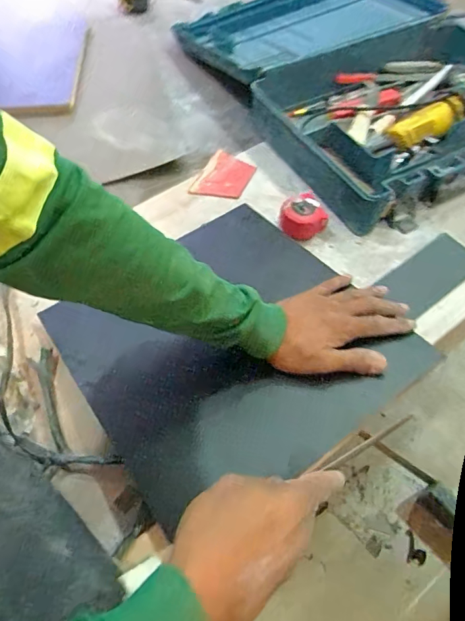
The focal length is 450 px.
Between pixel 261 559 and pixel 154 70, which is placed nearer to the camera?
pixel 261 559

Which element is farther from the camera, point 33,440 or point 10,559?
point 33,440

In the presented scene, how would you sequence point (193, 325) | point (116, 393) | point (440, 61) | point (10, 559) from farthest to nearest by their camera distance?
point (440, 61) → point (116, 393) → point (193, 325) → point (10, 559)

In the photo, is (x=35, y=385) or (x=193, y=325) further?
(x=35, y=385)

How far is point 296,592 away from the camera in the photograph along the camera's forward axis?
75.1 cm

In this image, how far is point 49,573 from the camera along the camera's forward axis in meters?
0.345

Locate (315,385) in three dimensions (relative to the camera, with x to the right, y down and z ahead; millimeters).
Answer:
(93, 85, 507)

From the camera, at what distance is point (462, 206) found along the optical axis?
752mm

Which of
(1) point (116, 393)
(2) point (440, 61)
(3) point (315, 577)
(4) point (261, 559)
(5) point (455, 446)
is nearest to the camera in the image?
(4) point (261, 559)

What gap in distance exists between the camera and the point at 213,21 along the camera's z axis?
39.38 inches

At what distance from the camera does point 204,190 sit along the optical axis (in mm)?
759

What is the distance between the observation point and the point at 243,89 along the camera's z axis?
92.8 cm

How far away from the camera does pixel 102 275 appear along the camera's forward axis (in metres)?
0.389

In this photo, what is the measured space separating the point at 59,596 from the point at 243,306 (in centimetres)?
28.6

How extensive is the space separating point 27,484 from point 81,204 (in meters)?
0.256

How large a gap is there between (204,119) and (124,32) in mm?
450

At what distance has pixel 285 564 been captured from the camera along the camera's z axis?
0.306 meters

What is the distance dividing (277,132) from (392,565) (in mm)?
788

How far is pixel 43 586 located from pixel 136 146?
0.679m

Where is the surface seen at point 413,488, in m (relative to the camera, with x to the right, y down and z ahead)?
(0.341, 0.336, 0.848)

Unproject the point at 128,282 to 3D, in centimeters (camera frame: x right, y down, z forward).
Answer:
(-9.3, -2.5, 40.1)

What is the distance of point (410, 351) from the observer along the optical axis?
0.526 metres

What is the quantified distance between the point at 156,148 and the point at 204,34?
38.1 centimetres
